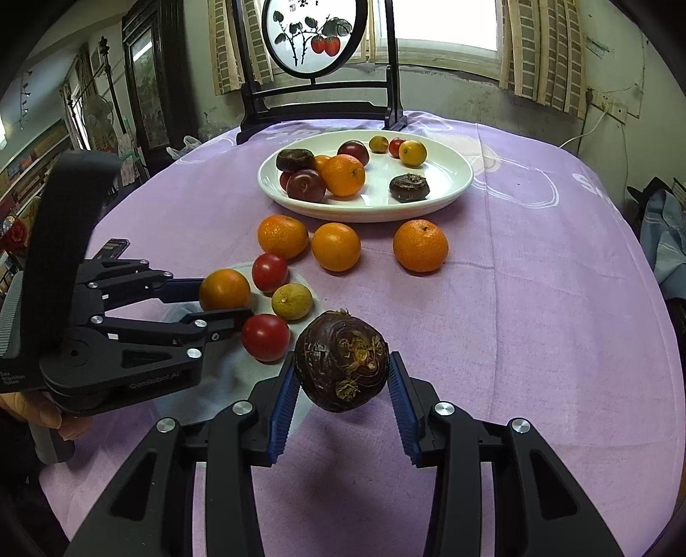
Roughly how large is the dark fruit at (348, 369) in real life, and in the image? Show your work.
True size ~ 4.1 cm
Opposite edges: (306, 328), (375, 396)
Size in the image = sqrt((375 - 306)**2 + (396 - 328)**2) = 97 px
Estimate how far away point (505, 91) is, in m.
0.641
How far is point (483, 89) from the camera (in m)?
0.681
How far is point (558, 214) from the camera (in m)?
0.236
